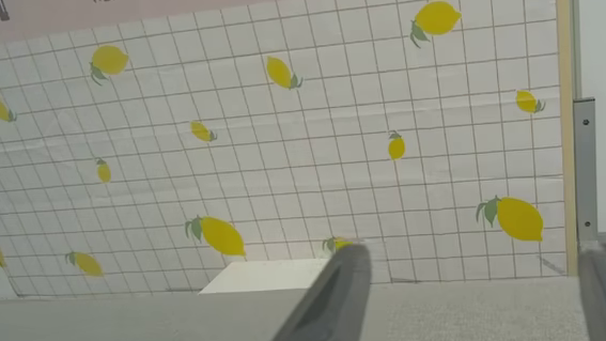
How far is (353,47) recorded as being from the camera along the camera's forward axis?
2.775ft

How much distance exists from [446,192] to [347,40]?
0.289m

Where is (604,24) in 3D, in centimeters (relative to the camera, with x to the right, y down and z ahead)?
(50.6, -25.8, 82.4)

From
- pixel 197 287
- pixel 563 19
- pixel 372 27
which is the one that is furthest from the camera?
pixel 197 287

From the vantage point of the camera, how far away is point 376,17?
81.5cm

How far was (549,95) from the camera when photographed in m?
0.740

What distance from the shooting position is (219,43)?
0.932 metres

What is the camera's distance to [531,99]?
754 millimetres

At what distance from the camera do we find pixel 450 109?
0.811 meters

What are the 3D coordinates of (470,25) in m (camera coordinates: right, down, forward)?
(0.243, -0.216, 0.761)

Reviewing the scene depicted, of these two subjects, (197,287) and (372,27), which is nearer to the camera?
(372,27)

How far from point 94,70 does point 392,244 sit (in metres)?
0.592

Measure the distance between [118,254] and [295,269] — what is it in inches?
15.65

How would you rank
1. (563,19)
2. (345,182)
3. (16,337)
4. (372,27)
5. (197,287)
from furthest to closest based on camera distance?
(197,287) → (345,182) → (372,27) → (563,19) → (16,337)

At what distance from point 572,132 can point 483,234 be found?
9.04 inches

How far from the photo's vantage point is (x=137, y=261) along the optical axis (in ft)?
3.834

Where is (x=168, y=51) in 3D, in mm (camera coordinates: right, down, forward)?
(-209, -192, 973)

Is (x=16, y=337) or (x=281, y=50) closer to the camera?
(x=16, y=337)

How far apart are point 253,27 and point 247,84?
0.094 meters

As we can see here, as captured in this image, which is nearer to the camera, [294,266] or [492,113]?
[492,113]

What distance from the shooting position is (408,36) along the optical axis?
0.804 meters

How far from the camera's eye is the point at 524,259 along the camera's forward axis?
0.838 metres

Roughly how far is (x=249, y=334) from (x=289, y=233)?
58.8 centimetres
